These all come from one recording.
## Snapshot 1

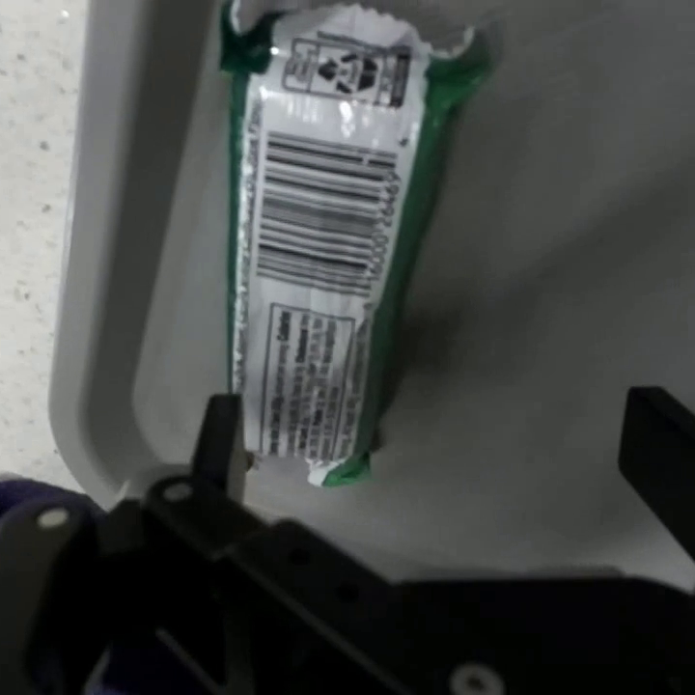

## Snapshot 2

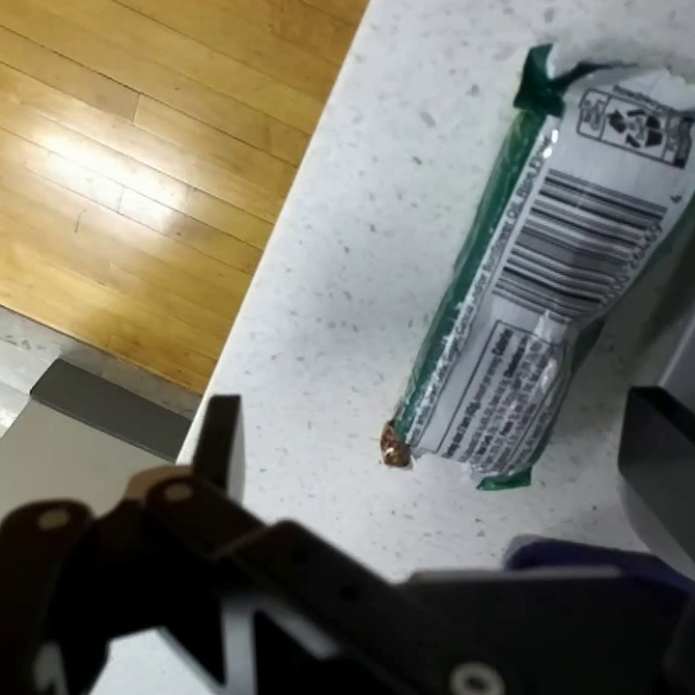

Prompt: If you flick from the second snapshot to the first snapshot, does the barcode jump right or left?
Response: left

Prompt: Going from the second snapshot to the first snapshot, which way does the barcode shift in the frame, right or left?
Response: left

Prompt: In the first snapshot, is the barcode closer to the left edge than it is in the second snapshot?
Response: yes

